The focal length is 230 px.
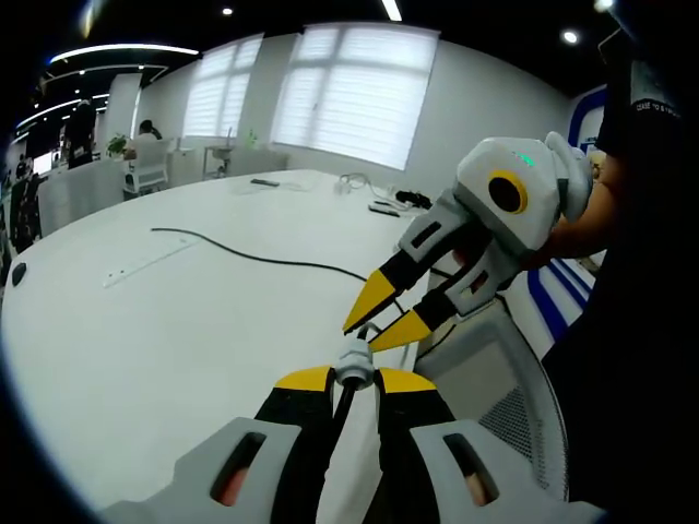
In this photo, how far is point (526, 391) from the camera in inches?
6.48

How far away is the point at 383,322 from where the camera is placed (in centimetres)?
42.6

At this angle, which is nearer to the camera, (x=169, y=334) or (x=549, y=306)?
(x=169, y=334)

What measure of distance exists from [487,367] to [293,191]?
1153mm

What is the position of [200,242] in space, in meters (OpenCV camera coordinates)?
(-0.395, -0.057, 0.503)

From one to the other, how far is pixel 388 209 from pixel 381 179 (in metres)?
1.240

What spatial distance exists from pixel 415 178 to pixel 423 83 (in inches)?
43.02

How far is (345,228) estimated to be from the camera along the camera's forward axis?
82.7cm

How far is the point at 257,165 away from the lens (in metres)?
1.626

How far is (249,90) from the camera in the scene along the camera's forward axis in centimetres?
241.5

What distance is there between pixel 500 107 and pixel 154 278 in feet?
9.010

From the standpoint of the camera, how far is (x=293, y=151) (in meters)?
2.563

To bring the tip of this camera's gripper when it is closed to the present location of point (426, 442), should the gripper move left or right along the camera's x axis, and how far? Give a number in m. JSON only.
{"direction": "right", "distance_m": 0.018}

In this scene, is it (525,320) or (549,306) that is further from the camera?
(525,320)

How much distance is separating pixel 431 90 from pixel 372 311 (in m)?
2.542

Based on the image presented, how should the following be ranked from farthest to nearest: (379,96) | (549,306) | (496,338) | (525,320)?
(379,96) > (525,320) > (549,306) > (496,338)

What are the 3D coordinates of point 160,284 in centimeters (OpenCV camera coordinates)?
(-38.0, 3.8, 33.8)

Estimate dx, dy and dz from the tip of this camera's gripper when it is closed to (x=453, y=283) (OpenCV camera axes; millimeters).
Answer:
(65, -46, 31)

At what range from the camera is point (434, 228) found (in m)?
0.161

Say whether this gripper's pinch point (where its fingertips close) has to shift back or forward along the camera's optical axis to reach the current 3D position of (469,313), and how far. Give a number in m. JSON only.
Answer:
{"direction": "forward", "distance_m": 0.021}

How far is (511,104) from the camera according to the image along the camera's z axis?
1.483 meters

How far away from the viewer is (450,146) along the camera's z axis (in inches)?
76.16

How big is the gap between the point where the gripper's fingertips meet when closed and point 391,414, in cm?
5.0

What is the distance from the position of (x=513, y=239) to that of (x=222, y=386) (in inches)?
13.35

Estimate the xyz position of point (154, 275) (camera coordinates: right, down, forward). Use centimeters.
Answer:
(-41.4, 2.2, 35.0)

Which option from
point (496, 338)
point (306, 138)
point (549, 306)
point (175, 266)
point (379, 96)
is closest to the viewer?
point (496, 338)

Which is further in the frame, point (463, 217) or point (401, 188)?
point (401, 188)
